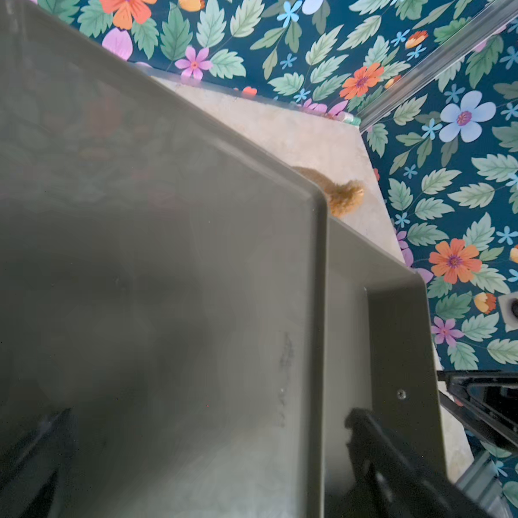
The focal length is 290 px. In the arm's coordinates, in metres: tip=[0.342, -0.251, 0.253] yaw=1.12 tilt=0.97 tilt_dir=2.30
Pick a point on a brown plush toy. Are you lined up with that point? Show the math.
Brown plush toy: at (344, 197)
Going straight down, the gripper lands at: (183, 417)
Gap right in the image ≈ 0.191 m
Gap up in the image ≈ 0.186 m
Image right, in the arm's axes = (cos(yaw), sin(yaw)) = (cos(1.12), sin(1.12)) = (0.436, 0.900)
Image up, in the arm's axes = (-sin(yaw), cos(yaw)) = (-0.900, 0.436)
Move = gap right × image right + gap up × image up = 0.191 × (0.436, 0.900) + 0.186 × (-0.900, 0.436) = (-0.084, 0.253) m
Target = tip + move = (0.342, -0.251) + (-0.084, 0.253) = (0.258, 0.002) m
Length of the move = √((-0.084)² + 0.253²) = 0.267 m
Lined up (within 0.02 m)? 0.267 ≥ 0.02, so no
